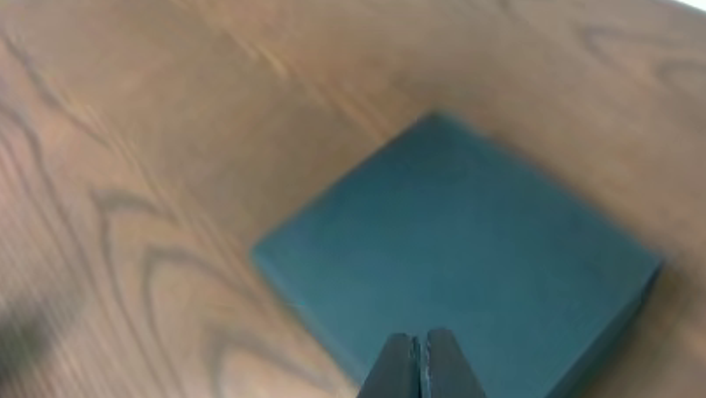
Q: Please report the distance between the lens and pixel (251, 351).
A: 44.9 centimeters.
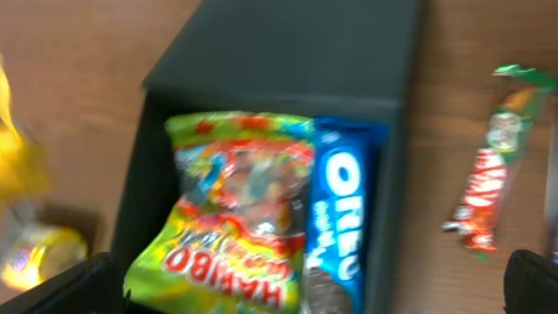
Q: Please report the distance between the lens and pixel (534, 220).
A: 26.9 centimeters.
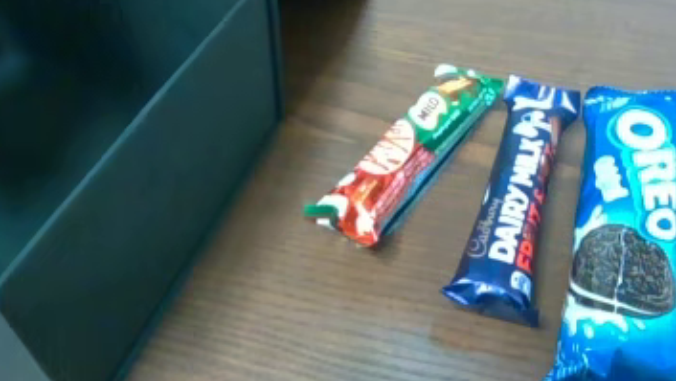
Q: Please report the distance between the lens and pixel (345, 284).
A: 26.0 centimeters.
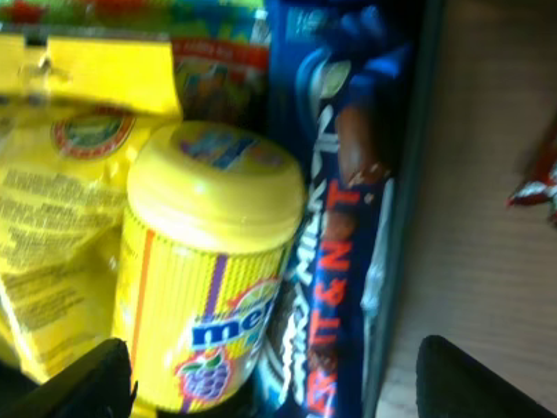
Q: Please report the distance between the lens and pixel (553, 141).
A: 15.9 centimeters.
